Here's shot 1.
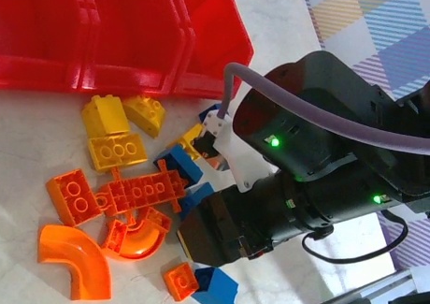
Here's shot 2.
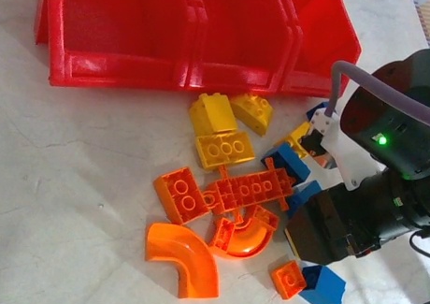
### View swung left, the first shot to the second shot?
Yes.

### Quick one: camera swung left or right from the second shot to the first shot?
Right.

